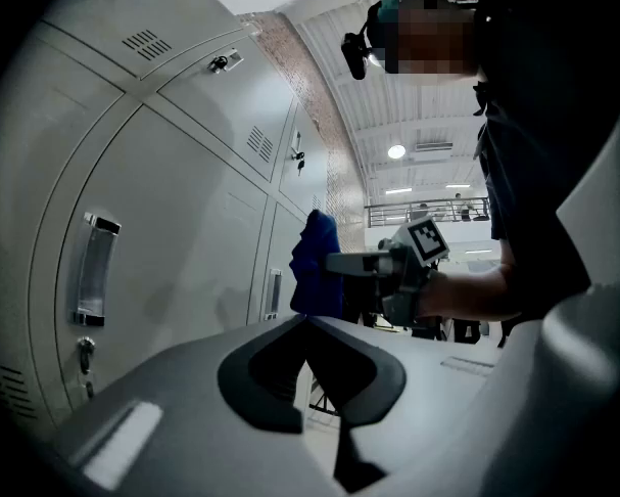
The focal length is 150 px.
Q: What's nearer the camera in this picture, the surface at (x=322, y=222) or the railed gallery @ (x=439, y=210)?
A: the surface at (x=322, y=222)
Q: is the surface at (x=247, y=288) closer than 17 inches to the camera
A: yes
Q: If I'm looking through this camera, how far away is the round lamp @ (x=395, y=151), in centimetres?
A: ~378.3 centimetres
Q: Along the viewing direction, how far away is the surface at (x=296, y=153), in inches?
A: ~17.1 inches
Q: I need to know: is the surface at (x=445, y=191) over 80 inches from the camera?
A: yes
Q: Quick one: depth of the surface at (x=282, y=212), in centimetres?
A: ~35.5 centimetres
